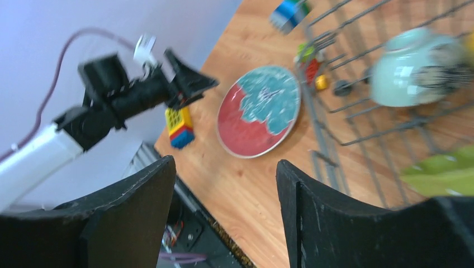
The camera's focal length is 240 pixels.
[request] Left or right: which way must the jaws travel to line up with the pale-green mug @ (411, 70)?
[reply] My answer: right.
[request] How far ahead of your fingertips is the pale-green mug @ (411, 70), counting only the way the gripper faces?
[reply] 0.158 meters ahead.
